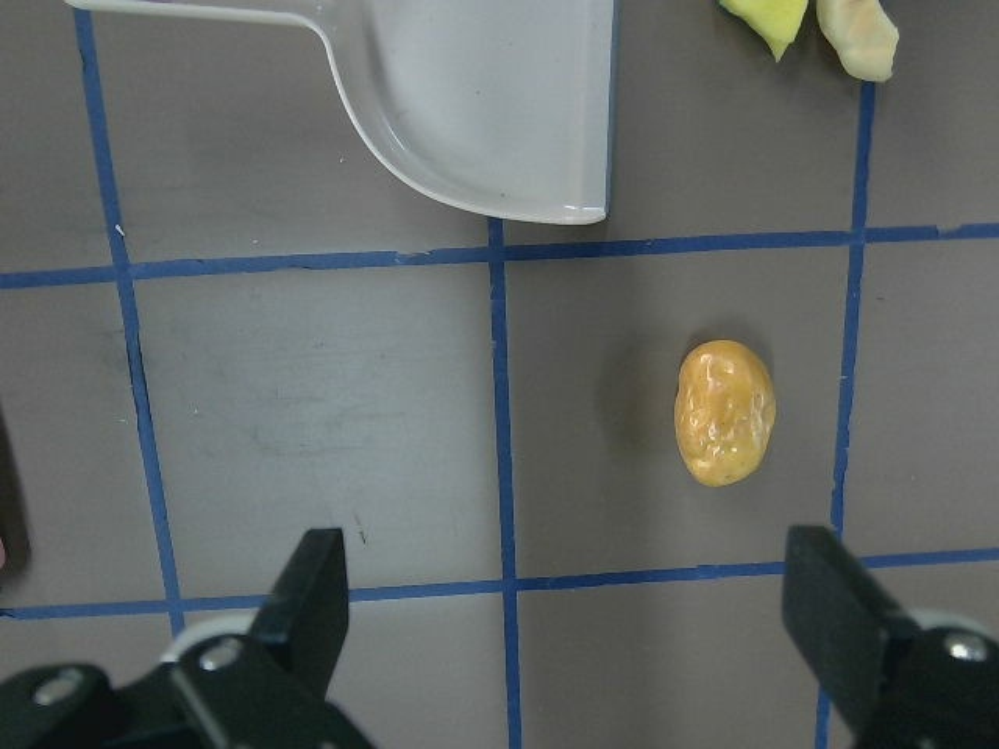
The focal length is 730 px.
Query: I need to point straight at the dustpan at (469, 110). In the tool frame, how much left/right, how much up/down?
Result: Left: 1.8 inches, up: 5.4 inches
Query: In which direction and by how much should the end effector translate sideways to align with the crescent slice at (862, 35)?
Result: Right: 7.5 inches
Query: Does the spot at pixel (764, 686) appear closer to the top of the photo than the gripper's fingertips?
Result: No
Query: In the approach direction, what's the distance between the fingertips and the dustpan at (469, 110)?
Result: 12.8 inches
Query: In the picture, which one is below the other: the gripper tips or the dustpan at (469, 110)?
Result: The gripper tips
